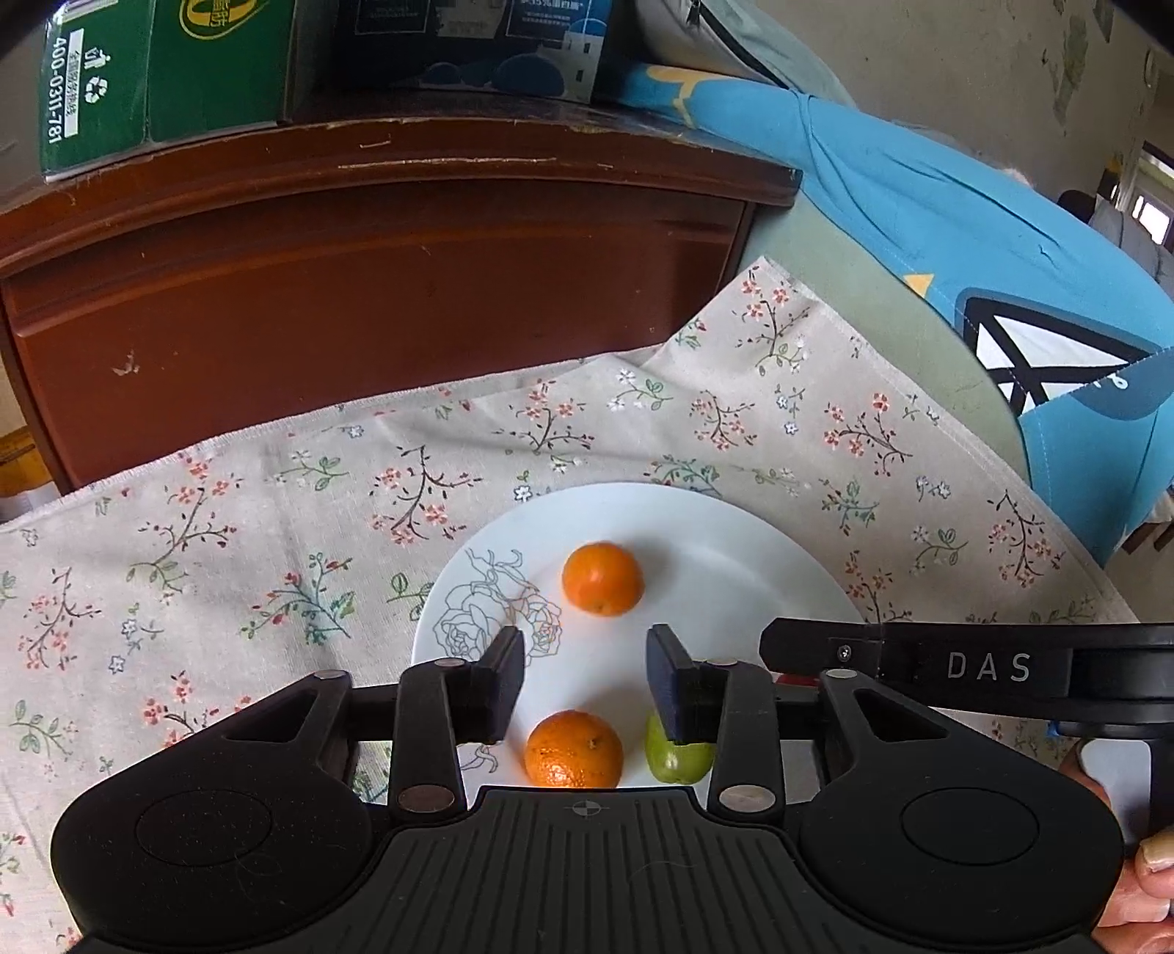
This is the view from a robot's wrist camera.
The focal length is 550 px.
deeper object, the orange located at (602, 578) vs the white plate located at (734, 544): The white plate
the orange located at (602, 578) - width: 3.5 centimetres
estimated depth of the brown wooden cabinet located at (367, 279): 23.5 centimetres
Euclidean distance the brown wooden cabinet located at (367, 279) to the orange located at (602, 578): 18.0 centimetres
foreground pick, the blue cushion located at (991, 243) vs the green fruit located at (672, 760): The green fruit
